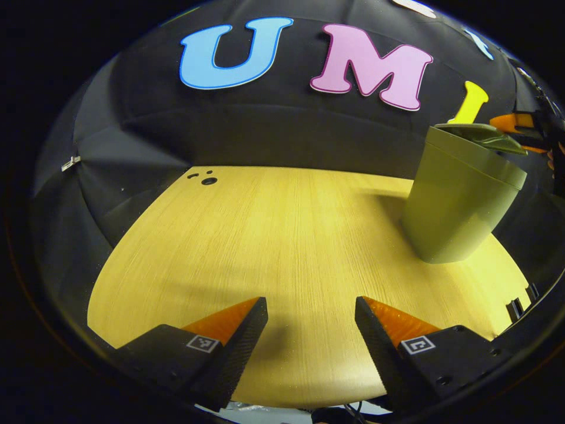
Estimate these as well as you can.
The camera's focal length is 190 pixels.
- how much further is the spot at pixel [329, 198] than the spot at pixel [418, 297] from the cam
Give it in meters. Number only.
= 0.284
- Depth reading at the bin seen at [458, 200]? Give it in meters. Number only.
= 0.202
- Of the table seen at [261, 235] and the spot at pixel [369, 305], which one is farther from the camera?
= table seen at [261, 235]
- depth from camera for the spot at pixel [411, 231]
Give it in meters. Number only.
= 0.358
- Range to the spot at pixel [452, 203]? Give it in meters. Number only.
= 0.215
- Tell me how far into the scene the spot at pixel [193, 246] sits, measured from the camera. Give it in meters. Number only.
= 0.342
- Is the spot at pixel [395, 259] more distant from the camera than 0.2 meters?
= yes
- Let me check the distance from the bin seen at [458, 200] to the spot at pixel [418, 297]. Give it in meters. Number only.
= 0.202
